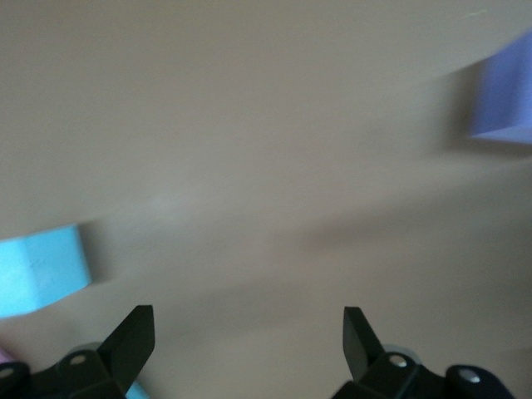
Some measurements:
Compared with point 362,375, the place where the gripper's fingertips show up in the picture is higher.
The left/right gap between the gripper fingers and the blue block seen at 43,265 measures 181 millimeters to the left.
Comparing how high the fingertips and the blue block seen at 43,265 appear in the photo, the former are lower.
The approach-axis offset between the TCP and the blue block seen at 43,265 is 106 millimeters.
